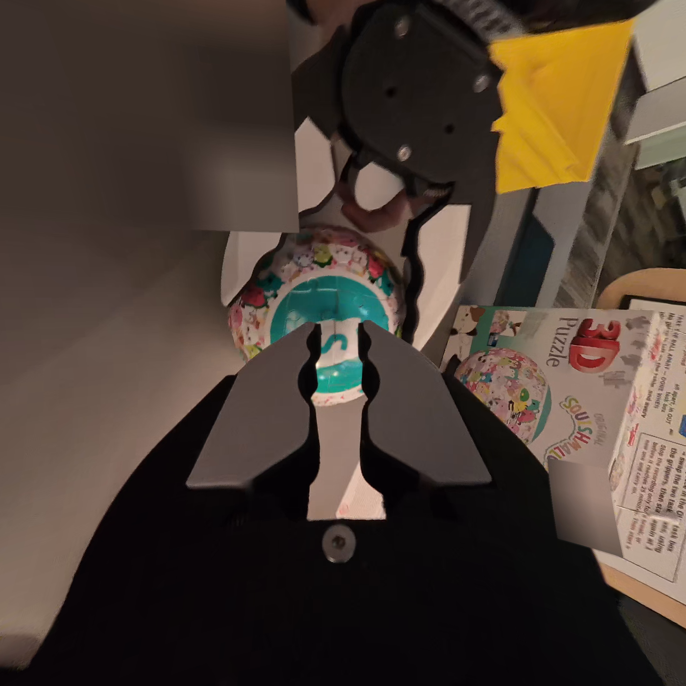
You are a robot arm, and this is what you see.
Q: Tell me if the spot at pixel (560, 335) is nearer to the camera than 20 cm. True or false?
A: false
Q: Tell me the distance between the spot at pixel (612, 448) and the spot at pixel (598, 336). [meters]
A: 0.10 m
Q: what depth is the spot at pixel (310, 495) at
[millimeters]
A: 316 mm
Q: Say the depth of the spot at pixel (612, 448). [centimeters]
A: 24 cm
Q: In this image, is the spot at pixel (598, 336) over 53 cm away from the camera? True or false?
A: false
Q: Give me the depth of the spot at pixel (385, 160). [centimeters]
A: 14 cm
